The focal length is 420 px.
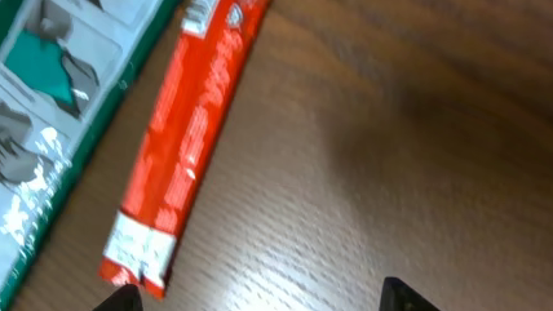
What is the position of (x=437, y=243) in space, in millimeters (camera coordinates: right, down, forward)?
(59, 32, 155)

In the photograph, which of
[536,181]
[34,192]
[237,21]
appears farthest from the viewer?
[34,192]

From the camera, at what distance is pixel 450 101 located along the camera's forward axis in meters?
0.155

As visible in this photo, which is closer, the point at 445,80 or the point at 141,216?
the point at 445,80

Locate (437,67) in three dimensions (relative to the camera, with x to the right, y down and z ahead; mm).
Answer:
(58, -32, 156)

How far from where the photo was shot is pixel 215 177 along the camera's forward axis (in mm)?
180

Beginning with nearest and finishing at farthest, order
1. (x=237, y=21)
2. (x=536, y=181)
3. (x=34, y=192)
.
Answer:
(x=536, y=181)
(x=237, y=21)
(x=34, y=192)

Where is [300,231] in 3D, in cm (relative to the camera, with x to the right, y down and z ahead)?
(0.9, 3.1, 16.9)

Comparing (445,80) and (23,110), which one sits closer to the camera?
(445,80)

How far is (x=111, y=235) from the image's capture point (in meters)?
0.185

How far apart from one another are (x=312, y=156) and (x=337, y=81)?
31mm

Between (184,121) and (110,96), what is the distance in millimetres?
40

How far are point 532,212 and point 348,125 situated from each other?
0.070m

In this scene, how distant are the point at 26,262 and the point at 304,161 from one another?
0.146m

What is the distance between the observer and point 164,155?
0.576 ft

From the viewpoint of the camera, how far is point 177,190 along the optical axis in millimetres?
176

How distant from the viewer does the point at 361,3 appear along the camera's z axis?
164mm

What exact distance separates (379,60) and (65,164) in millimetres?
144

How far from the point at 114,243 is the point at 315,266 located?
0.090 m

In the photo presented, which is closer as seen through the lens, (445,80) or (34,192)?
(445,80)

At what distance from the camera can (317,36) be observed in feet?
0.551

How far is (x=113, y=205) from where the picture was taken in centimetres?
19.4

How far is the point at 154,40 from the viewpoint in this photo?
184mm
